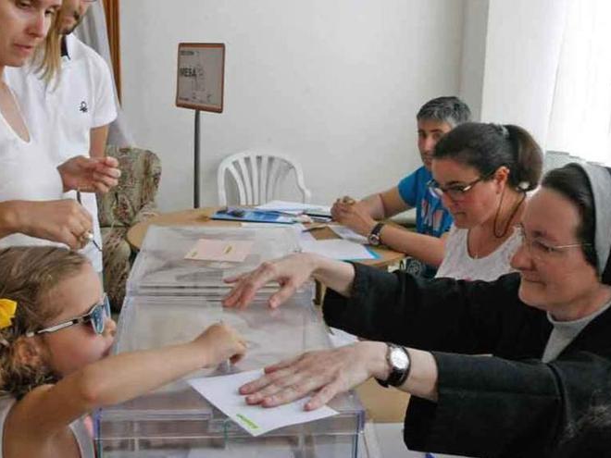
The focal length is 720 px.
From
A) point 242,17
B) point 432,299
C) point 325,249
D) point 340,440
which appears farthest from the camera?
point 242,17

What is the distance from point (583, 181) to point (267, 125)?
3.46m

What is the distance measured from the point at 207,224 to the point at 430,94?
2.20 metres

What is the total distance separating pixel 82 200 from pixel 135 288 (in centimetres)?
48

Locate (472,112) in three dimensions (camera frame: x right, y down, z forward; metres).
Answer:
(0.96, -0.67, 4.14)

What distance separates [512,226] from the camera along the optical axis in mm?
2044

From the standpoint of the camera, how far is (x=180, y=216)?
3.06 m

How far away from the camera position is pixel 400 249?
8.32 ft

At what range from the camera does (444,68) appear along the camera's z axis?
14.7 feet

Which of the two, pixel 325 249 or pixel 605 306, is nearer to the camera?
pixel 605 306

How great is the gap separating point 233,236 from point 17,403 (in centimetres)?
81

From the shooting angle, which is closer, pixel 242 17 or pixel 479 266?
pixel 479 266

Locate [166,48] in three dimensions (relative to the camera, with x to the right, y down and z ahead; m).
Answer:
(-0.85, -1.10, 4.35)

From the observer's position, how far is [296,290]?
1321 mm

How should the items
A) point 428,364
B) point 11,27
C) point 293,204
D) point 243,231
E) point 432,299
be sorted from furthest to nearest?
1. point 293,204
2. point 243,231
3. point 432,299
4. point 11,27
5. point 428,364

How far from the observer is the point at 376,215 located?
3137 mm

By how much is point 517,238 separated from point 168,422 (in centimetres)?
136

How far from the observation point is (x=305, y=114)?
177 inches

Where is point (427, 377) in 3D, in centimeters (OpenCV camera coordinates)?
(17, 21, 103)

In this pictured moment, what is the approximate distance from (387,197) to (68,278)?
7.06ft

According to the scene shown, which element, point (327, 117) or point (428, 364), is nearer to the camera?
point (428, 364)

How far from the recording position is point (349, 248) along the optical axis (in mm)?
2546

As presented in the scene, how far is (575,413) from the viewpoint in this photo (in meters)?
1.04
